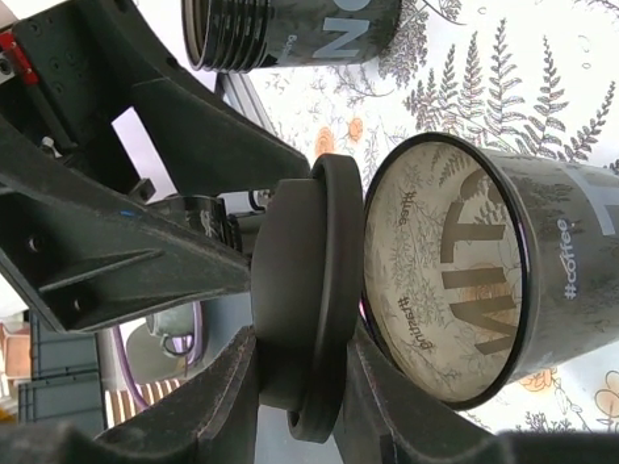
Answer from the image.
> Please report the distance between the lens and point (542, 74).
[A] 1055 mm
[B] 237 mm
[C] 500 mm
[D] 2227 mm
[B] 237 mm
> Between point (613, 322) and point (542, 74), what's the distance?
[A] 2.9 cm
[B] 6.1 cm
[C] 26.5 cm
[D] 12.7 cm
[D] 12.7 cm
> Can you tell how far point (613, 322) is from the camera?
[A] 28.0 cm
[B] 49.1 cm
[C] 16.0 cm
[C] 16.0 cm
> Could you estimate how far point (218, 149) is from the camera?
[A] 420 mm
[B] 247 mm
[B] 247 mm
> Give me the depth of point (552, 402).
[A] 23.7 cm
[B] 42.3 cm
[A] 23.7 cm
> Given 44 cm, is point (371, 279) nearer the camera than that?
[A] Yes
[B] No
[A] Yes
